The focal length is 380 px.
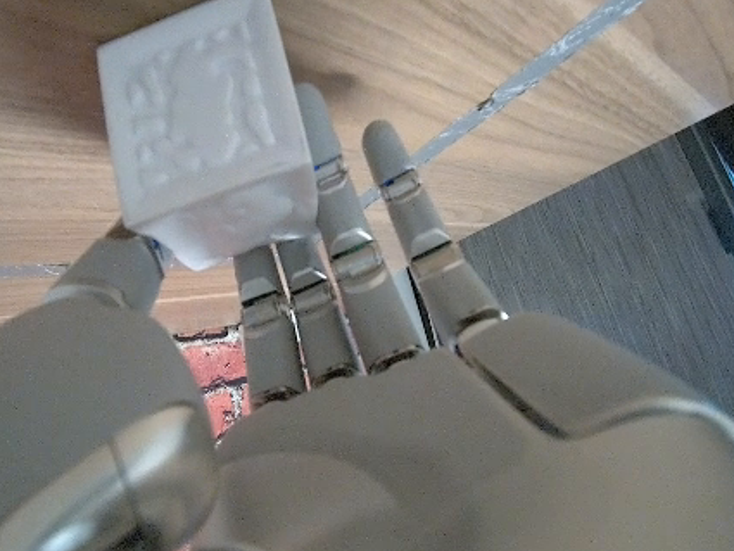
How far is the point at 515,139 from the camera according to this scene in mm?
264

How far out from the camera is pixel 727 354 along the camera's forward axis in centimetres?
109.0

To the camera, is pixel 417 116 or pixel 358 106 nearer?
pixel 358 106

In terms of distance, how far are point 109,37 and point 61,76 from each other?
0.022 m

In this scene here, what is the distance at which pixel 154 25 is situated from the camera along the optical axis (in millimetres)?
100

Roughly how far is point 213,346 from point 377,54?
492 millimetres

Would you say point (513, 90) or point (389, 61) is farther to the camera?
point (513, 90)

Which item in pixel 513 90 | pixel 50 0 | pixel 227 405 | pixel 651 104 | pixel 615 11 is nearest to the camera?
pixel 50 0

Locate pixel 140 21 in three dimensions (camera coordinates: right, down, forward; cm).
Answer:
(-6.5, -6.7, 10.1)

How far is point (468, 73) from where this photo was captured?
0.182 meters

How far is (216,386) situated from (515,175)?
449 millimetres

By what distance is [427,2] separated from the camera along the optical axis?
13.8 cm

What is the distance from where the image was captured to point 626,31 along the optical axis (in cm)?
19.7

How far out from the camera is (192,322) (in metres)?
0.466

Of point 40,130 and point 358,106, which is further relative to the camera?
point 358,106

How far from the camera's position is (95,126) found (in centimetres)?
12.8

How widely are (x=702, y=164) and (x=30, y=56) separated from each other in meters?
1.345

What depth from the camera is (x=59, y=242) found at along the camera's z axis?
0.189 metres

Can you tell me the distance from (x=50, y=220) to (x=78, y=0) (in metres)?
0.122

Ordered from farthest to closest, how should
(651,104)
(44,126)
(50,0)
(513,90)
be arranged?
1. (651,104)
2. (513,90)
3. (44,126)
4. (50,0)

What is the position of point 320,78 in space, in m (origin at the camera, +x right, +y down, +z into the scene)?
(-0.019, -0.070, 0.151)

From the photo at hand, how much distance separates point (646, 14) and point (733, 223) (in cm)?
112.8

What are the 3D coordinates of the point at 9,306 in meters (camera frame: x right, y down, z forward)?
(-0.269, 0.021, 0.243)
